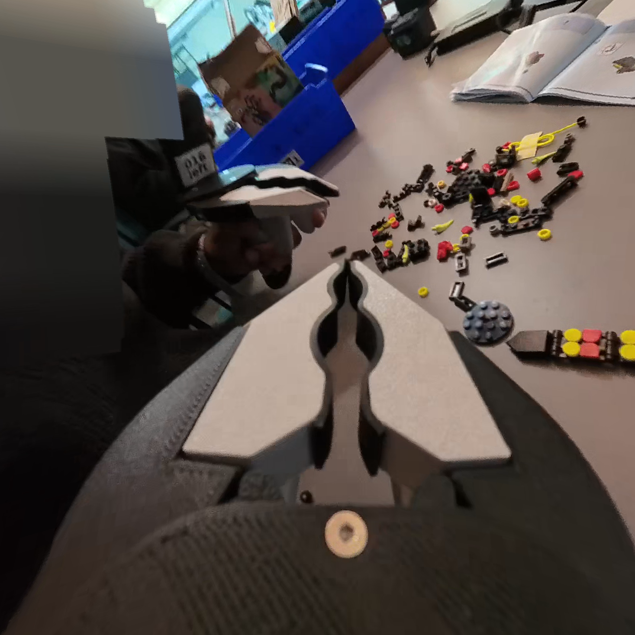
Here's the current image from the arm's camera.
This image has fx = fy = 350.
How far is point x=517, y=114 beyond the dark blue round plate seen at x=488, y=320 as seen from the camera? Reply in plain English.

The gap is 101 millimetres.

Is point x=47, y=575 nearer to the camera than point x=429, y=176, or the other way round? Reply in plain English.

That's point x=47, y=575.

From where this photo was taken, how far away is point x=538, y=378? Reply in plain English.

Point x=538, y=378 sits about 186 millimetres away.

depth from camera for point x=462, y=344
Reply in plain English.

Close to 87 millimetres.

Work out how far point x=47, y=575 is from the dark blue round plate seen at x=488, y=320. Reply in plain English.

roughly 228 millimetres

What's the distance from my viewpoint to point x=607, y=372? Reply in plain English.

About 166 millimetres.

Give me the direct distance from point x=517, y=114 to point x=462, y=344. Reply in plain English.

Around 360 millimetres.

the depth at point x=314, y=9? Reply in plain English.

Estimated at 3794 millimetres.

